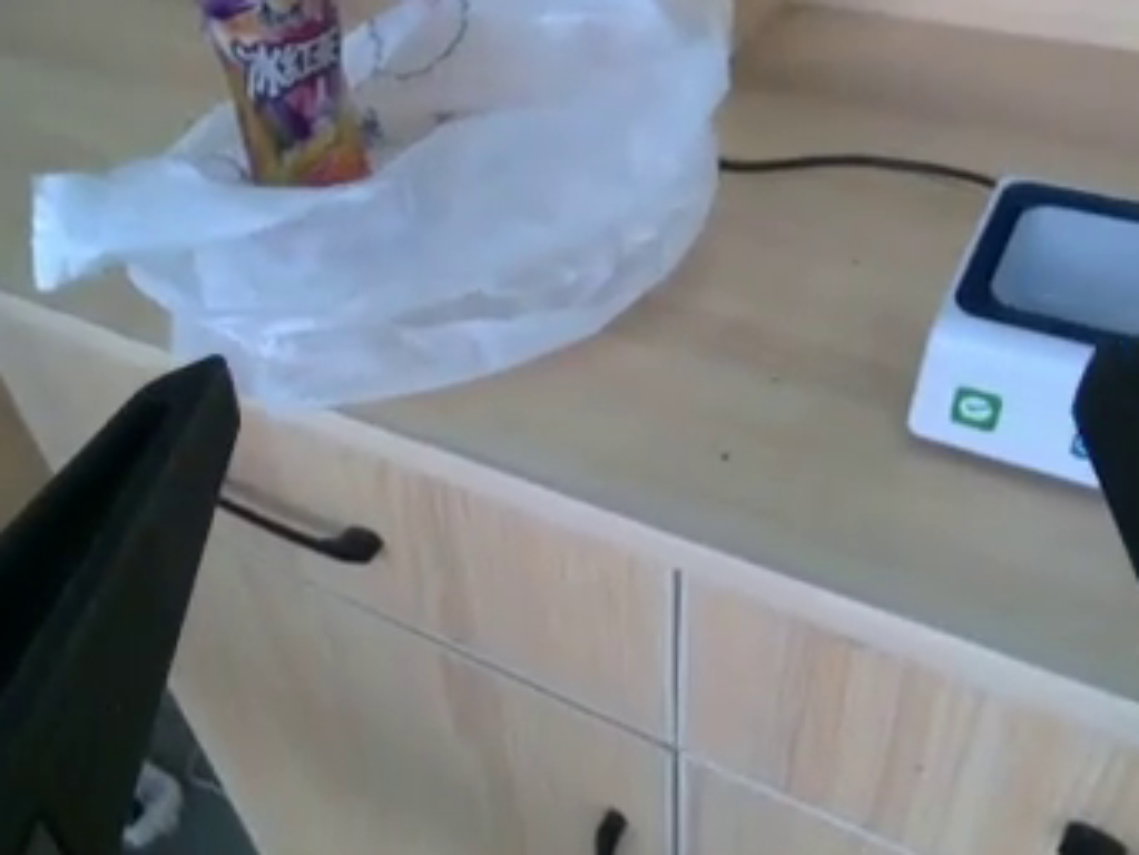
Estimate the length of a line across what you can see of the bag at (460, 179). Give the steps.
Real span ≈ 25.2 cm
Edge pixels: (176, 327), (719, 46)
Span in pixels = √((719 − 176)² + (327 − 46)²) = 611 px
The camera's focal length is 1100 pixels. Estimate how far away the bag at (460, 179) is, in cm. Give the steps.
Distance from the camera = focal length × real span / span in pixels = 1100 × 25.2 / 611 = 45.4 cm
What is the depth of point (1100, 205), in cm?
40.9
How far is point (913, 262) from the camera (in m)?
0.492
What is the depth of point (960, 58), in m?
0.642
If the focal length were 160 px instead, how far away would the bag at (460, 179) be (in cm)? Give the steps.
Distance from the camera = focal length × real span / span in pixels = 160 × 25.2 / 611 = 6.6 cm
